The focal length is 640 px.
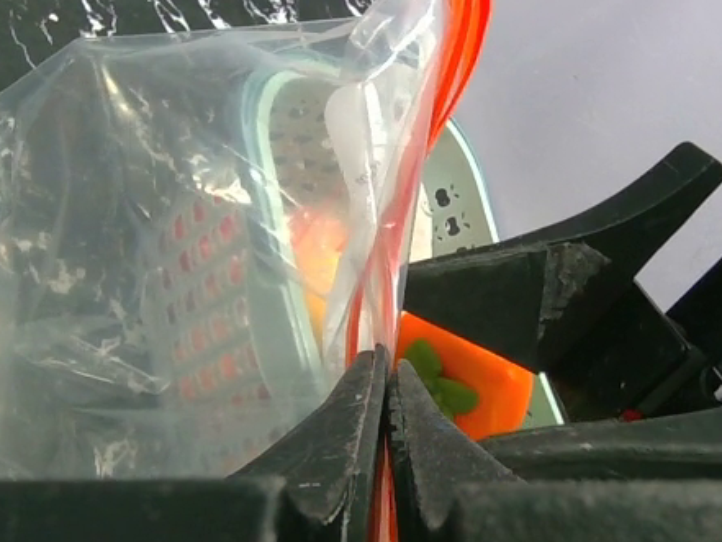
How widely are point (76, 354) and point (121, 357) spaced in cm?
2.6

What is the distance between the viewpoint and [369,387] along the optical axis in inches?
4.83

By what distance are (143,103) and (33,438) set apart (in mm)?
227

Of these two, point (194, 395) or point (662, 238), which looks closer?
point (662, 238)

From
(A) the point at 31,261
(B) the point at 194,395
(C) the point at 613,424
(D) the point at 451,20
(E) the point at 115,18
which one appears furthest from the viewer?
(E) the point at 115,18

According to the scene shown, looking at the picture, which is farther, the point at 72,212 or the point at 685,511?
the point at 72,212

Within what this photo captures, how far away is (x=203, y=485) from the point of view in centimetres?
3.4

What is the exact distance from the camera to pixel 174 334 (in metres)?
0.367

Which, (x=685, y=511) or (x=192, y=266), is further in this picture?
(x=192, y=266)

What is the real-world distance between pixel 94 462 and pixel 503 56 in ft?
2.209

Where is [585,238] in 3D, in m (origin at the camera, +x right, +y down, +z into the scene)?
(0.076, -0.011, 0.215)

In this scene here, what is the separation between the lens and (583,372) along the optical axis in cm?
22.9

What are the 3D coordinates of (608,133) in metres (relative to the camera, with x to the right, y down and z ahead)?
(0.288, -0.160, 0.736)

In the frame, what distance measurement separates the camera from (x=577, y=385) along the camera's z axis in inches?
9.02

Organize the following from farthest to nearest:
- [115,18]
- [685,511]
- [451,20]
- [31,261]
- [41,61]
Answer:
[115,18]
[41,61]
[31,261]
[451,20]
[685,511]

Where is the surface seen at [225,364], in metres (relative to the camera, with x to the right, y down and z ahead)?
(-0.070, 0.049, 0.337)

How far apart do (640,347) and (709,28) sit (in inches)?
23.51

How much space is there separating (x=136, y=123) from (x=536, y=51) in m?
0.528

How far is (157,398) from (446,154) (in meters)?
0.246

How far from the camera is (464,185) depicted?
443 millimetres

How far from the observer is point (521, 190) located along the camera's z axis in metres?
0.809

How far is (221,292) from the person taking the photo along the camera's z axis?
34.4cm

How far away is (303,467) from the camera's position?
85 millimetres
